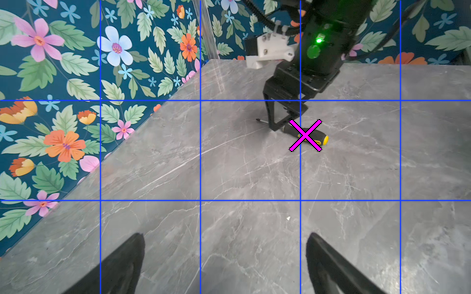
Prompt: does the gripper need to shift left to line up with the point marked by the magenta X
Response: No.

